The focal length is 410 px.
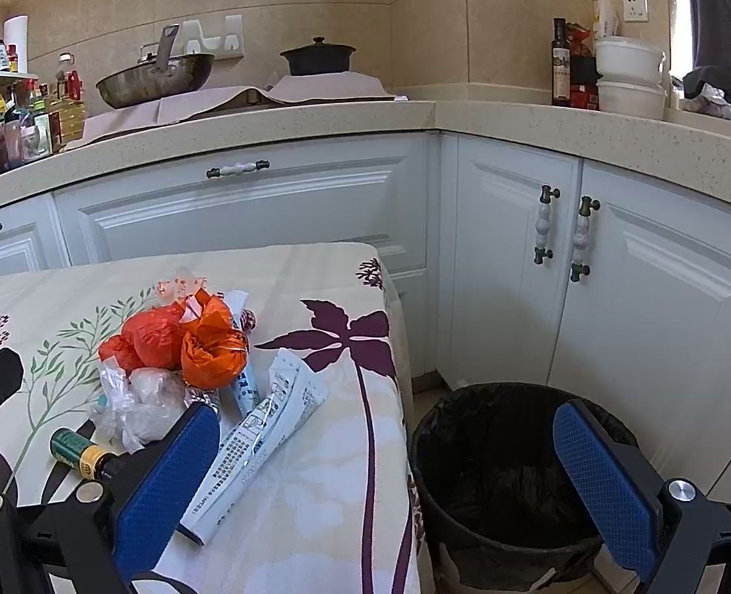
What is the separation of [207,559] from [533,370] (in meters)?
0.637

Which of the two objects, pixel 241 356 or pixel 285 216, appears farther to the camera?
pixel 285 216

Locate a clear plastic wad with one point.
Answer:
(136, 404)

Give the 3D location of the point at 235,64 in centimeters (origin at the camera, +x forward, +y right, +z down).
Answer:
(109.3, -42.2, -73.2)

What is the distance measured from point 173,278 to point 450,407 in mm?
386

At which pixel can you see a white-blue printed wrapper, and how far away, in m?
[261, 440], 0.200 m

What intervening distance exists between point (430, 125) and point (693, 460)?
762 mm

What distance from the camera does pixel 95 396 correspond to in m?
0.264

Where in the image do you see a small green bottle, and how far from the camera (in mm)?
(80, 455), 182 mm

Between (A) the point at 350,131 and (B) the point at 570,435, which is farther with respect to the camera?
(A) the point at 350,131

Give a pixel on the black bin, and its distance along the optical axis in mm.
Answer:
(505,486), 518 mm

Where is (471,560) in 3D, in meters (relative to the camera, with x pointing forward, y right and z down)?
(0.332, 0.101, 0.262)

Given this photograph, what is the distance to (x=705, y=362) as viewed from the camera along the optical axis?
1.092ft

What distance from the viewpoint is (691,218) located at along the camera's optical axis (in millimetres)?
325

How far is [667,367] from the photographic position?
0.389m

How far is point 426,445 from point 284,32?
125.2 cm

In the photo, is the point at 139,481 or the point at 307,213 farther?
the point at 307,213

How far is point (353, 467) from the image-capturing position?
20.9 centimetres

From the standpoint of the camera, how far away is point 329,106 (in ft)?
2.330

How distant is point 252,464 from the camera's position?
19.6cm

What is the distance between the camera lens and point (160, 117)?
0.689 m
